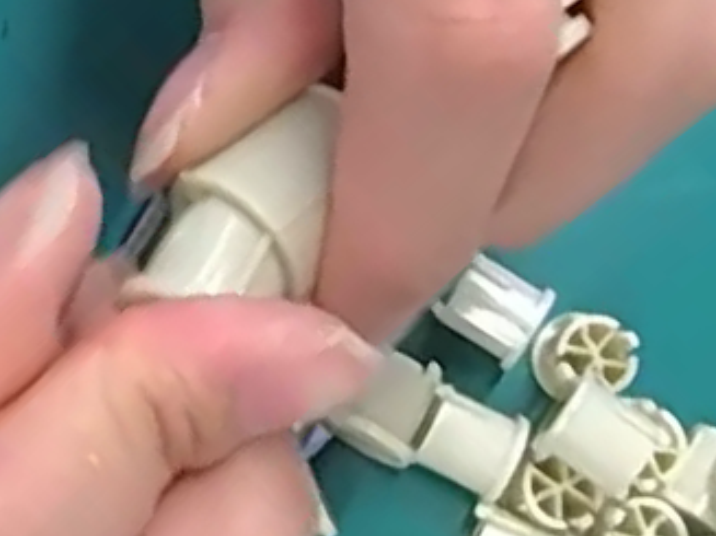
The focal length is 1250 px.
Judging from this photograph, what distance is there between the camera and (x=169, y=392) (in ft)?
0.369

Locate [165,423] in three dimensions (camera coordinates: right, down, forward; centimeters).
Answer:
(-1.7, 1.4, 11.3)

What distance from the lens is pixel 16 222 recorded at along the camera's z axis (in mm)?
105

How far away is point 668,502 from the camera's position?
218 mm

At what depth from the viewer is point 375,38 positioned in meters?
0.112

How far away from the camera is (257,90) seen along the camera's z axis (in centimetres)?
13.1

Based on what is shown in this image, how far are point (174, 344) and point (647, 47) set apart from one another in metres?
0.055

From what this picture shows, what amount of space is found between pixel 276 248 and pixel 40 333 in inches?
1.10

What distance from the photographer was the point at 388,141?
119 millimetres

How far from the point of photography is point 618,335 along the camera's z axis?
221 millimetres

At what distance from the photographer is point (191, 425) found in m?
0.114

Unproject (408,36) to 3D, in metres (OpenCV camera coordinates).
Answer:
(0.004, -0.020, 0.109)

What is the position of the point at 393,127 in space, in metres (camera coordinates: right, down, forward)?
(0.003, -0.013, 0.118)

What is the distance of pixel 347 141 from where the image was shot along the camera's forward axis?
122 millimetres
